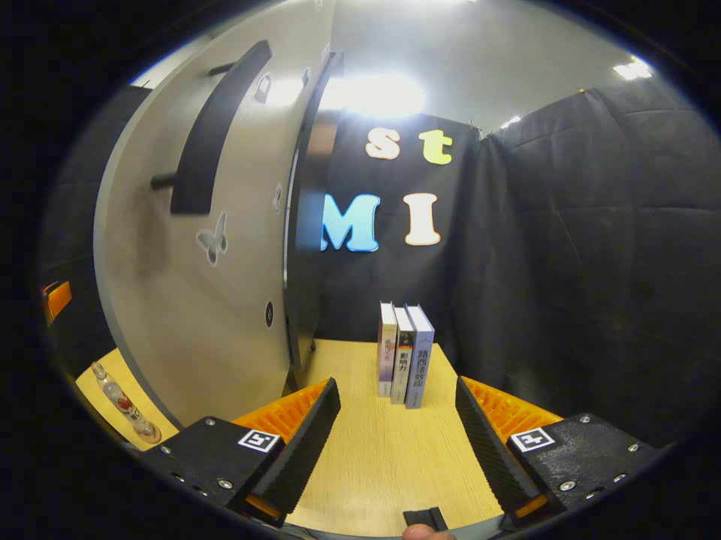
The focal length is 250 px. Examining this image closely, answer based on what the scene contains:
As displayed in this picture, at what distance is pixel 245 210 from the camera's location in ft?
0.782

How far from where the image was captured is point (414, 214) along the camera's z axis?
1022 millimetres

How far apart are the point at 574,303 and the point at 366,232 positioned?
2.721 feet

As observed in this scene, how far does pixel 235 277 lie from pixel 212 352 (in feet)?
0.299

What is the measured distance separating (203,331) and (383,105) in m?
1.576

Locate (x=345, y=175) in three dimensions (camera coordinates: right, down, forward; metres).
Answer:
(-0.083, -0.492, 1.028)

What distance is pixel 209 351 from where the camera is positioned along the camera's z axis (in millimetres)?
165

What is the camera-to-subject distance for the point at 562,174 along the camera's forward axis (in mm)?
551

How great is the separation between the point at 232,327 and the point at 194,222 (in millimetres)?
126

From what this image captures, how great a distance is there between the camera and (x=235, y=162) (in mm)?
188

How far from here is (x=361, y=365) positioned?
2.113 ft

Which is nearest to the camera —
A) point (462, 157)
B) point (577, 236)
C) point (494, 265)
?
point (577, 236)

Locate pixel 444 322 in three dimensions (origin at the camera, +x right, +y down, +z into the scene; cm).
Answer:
(36.6, 26.7, 99.2)

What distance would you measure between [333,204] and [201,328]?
90.2 cm

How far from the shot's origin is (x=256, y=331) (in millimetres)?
283

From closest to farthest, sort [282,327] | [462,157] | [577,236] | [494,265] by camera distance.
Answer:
[282,327], [577,236], [494,265], [462,157]

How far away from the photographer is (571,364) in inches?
19.44

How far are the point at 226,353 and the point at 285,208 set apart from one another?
27.8 cm

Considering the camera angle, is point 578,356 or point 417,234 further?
point 417,234

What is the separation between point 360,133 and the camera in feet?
3.591

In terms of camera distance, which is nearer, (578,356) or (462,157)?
(578,356)

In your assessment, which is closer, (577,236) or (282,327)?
(282,327)

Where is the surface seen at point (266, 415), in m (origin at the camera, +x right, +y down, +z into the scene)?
(-0.050, 0.080, 0.093)
